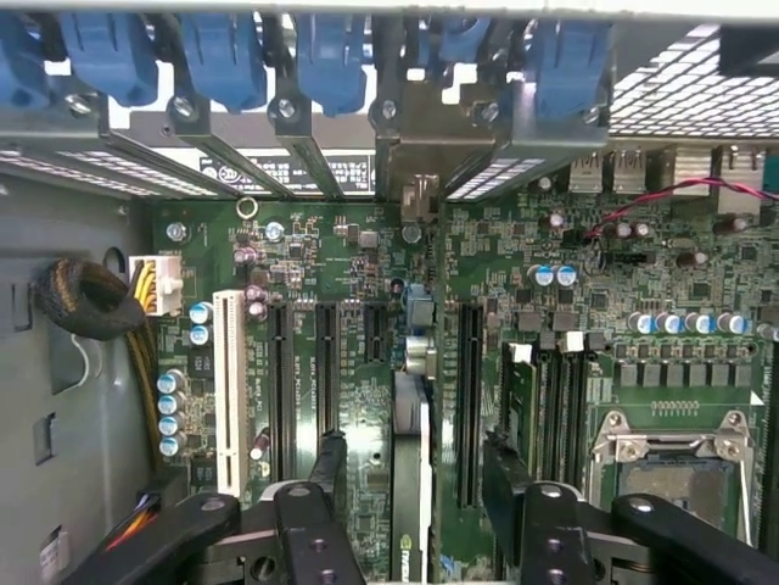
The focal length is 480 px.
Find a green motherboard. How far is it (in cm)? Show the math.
Location: (612, 402)
Endpoints: (186, 394), (770, 380)
Apparent span = √((770 − 186)² + (394 − 380)²) = 584 px
Physical span ≈ 26.1 cm
Depth = focal length × physical span ÷ apparent span = 480 × 26.1 ÷ 584 = 21.5 cm
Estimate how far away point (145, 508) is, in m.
0.185
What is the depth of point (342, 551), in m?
0.080
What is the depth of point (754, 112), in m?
0.142
